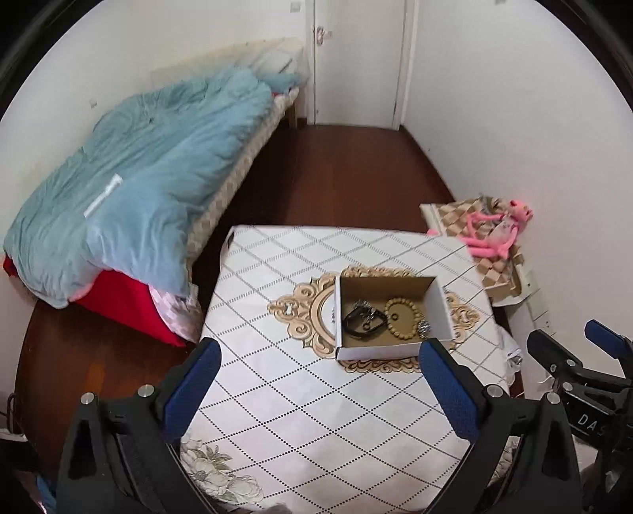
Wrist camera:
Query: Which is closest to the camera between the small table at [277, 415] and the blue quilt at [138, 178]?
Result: It's the small table.
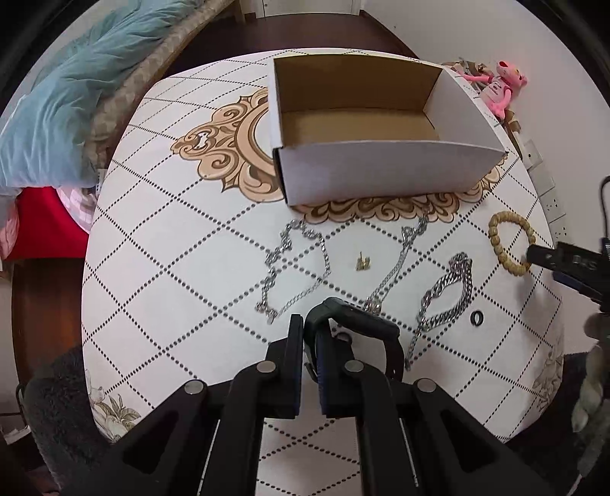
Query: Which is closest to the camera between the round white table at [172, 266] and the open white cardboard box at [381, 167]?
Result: It's the open white cardboard box.
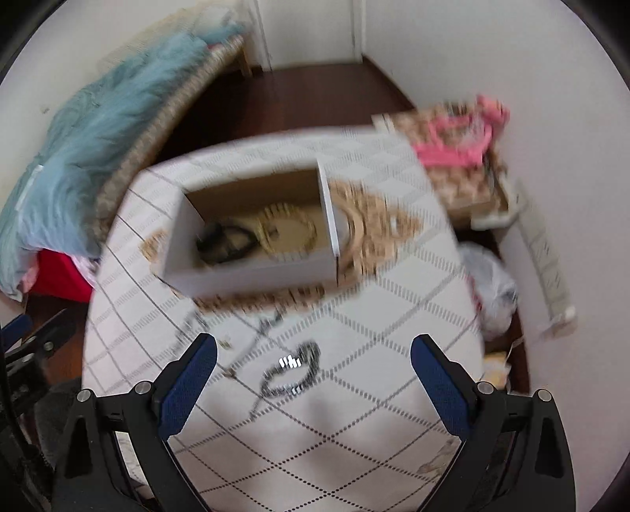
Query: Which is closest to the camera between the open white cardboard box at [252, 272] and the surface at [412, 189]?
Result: It's the open white cardboard box at [252, 272].
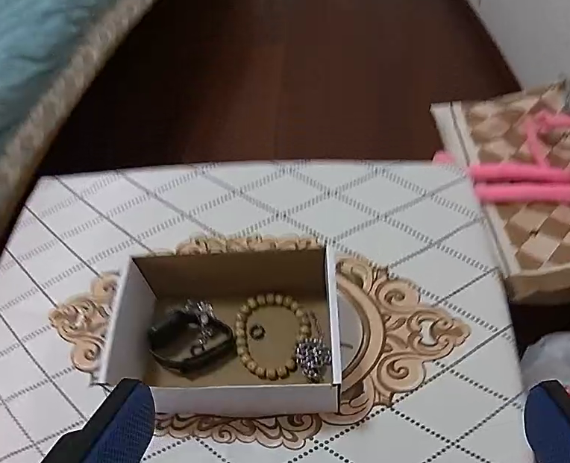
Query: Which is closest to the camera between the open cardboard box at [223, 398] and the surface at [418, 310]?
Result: It's the open cardboard box at [223, 398].
